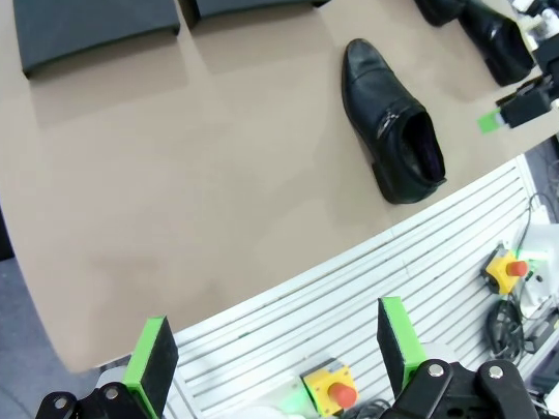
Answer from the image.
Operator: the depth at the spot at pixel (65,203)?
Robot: 422 millimetres or so.
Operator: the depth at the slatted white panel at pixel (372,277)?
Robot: 699 millimetres or so.
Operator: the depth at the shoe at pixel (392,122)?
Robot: 491 millimetres or so.
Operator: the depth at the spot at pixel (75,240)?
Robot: 421 millimetres or so.
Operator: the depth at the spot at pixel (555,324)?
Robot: 834 millimetres or so.
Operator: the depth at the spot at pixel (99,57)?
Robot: 452 millimetres or so.
